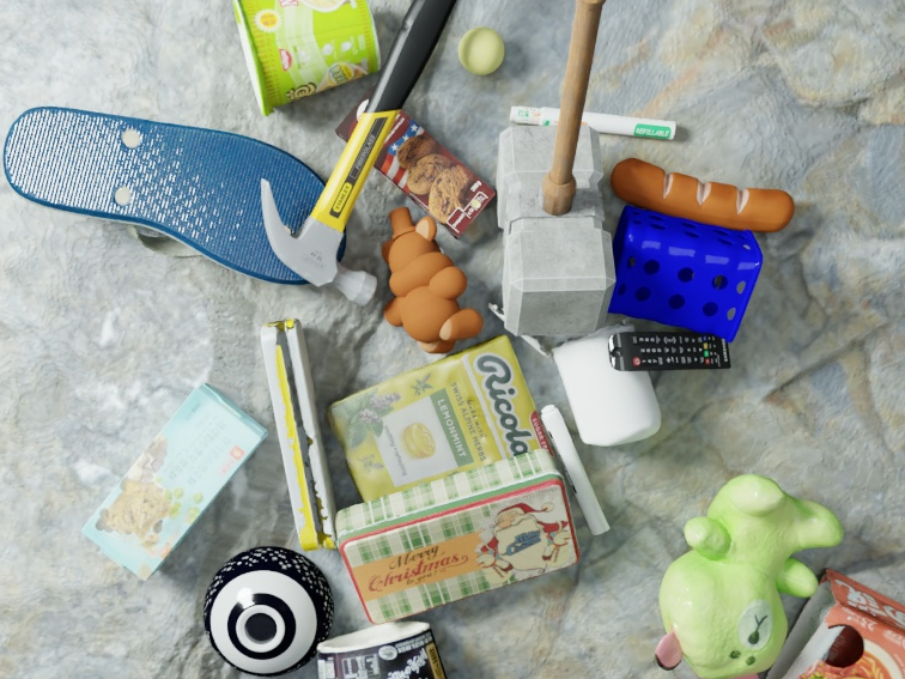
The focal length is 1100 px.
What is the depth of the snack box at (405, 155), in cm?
97.0
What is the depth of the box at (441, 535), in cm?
98.0
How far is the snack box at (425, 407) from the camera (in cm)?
99.2
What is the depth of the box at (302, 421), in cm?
98.0
